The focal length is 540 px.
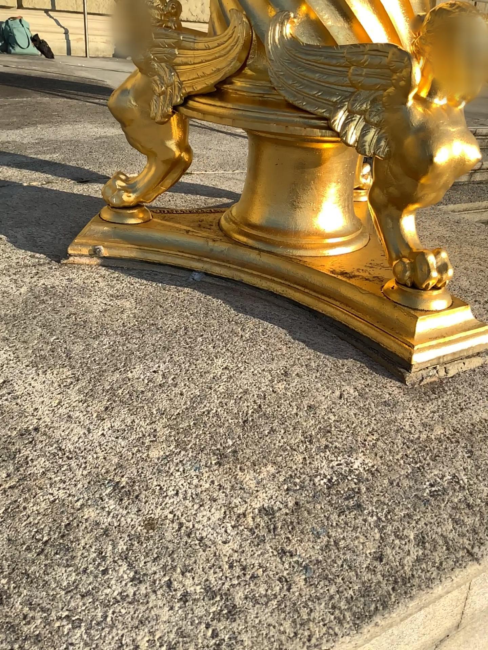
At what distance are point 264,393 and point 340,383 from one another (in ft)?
0.39

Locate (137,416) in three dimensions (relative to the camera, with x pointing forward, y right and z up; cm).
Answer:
(69, -13, -13)

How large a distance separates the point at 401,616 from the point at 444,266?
53 centimetres

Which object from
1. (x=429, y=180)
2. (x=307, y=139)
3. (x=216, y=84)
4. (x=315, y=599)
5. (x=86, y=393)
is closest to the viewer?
(x=315, y=599)

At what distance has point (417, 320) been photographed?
846 mm

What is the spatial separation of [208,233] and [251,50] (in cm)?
35

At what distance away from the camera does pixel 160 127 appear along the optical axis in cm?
104

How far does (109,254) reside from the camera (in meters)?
1.10

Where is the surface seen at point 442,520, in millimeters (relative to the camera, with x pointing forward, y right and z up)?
(583, 215, -219)

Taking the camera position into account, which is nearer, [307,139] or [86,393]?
[86,393]

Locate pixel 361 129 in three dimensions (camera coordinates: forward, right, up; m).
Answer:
(0.81, 0.18, 0.28)

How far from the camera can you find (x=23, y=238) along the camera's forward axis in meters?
1.20

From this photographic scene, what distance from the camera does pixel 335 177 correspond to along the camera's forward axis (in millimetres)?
1024

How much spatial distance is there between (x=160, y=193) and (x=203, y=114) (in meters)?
0.25

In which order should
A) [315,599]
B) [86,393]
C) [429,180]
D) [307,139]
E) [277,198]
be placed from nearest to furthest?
1. [315,599]
2. [86,393]
3. [429,180]
4. [307,139]
5. [277,198]

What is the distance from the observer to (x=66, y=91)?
10.2ft

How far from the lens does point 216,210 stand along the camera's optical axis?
1326mm

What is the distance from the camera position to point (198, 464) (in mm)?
623

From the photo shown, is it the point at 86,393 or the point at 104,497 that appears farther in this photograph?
the point at 86,393

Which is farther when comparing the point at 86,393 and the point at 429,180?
the point at 429,180

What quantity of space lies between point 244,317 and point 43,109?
2229 mm

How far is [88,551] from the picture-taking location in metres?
0.51

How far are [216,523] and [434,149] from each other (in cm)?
58
